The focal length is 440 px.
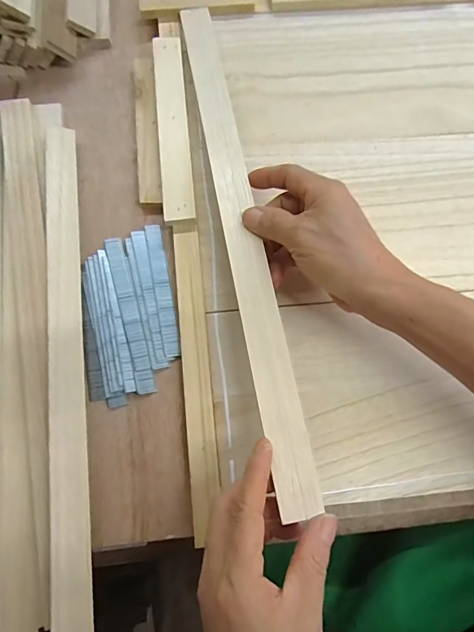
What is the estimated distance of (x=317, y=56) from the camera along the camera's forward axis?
1.409 feet

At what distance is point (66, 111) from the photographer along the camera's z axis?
40.9 cm

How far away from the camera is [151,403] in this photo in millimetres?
337

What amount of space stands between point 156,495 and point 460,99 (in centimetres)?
44.6

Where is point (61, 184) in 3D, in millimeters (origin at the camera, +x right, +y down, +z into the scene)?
(-148, -111, 367)

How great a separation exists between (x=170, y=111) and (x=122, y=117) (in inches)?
2.16

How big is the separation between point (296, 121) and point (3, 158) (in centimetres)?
26.1

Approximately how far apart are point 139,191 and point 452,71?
32.4cm

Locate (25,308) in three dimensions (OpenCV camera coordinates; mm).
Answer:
(-163, -6, 335)

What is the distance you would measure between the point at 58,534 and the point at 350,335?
0.252 m

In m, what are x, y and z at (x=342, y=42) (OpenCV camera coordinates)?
(0.105, -0.273, 0.435)

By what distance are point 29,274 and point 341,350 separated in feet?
0.833

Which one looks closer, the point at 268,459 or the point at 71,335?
the point at 268,459

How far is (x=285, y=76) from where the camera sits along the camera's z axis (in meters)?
0.422

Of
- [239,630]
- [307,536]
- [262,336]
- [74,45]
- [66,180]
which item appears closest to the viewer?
[239,630]

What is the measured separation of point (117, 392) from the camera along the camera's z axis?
1.095ft

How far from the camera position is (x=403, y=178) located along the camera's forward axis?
39.4cm

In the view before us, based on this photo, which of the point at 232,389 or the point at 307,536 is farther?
the point at 232,389

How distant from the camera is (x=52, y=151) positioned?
0.375 m

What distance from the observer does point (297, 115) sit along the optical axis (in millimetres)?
407

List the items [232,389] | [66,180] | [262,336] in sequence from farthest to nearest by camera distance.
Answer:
[66,180] > [232,389] > [262,336]

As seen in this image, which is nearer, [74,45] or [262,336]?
[262,336]

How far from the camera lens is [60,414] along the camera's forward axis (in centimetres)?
31.0
